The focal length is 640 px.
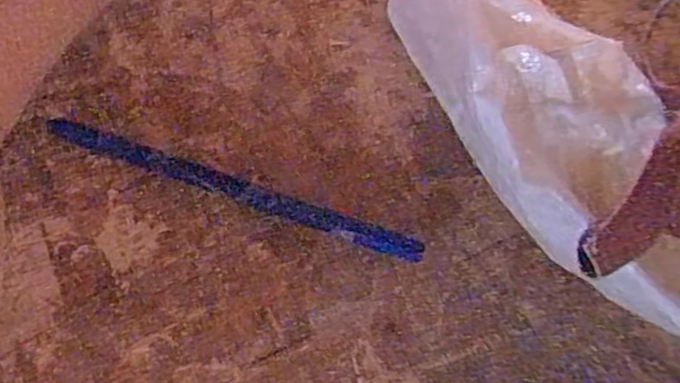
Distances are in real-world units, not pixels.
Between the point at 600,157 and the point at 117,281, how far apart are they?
0.503 ft

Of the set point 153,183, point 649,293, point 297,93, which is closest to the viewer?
point 649,293

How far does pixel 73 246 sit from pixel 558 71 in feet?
0.527

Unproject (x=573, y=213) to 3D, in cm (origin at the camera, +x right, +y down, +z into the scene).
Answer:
(6.1, 0.5, 19.0)

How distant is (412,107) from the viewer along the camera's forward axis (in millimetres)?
242

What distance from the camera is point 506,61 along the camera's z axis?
0.198m

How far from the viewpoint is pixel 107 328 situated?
0.199 m

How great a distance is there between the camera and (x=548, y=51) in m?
0.199

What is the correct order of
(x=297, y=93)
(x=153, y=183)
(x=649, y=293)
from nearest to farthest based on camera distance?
(x=649, y=293) → (x=153, y=183) → (x=297, y=93)

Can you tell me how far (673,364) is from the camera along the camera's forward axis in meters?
0.210

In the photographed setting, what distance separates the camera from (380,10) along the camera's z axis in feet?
0.832

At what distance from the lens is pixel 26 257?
0.202 metres

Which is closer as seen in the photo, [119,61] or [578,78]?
[578,78]

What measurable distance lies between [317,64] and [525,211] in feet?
0.305

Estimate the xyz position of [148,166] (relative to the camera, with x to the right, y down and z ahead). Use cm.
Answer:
(-6.9, -0.9, 22.3)

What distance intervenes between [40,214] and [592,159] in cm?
17.7

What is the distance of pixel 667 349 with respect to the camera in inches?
8.20

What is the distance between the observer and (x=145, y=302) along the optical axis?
20.3 centimetres

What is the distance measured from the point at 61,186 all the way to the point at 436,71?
137 mm

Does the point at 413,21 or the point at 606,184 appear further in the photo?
the point at 413,21

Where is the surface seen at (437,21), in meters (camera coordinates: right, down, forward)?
(0.031, -0.058, 0.223)

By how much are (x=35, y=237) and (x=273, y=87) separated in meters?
0.103

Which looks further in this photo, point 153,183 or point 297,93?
point 297,93
